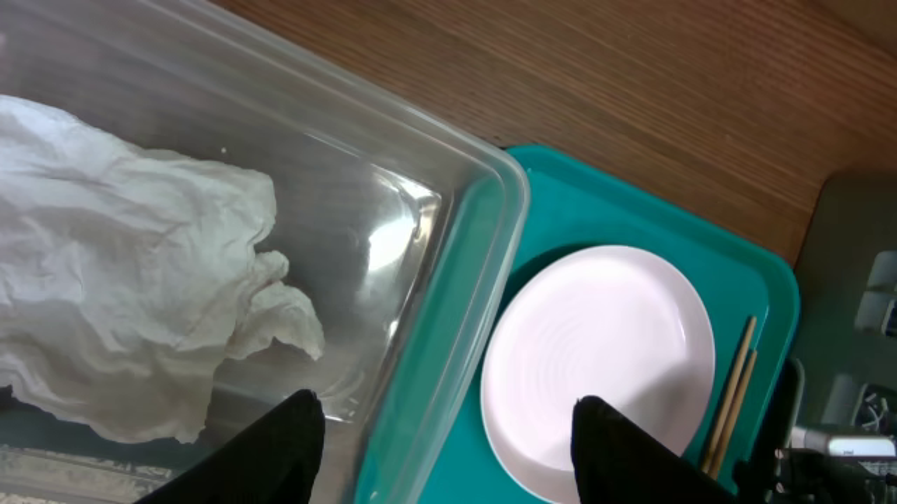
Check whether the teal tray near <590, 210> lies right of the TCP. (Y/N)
Y
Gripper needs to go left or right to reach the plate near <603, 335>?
right
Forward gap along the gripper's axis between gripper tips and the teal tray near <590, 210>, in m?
around 0.24 m
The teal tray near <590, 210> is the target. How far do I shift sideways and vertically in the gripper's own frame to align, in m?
right 0.10 m, down 0.04 m
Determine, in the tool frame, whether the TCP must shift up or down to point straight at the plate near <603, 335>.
down
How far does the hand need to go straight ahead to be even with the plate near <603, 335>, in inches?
around 8 in
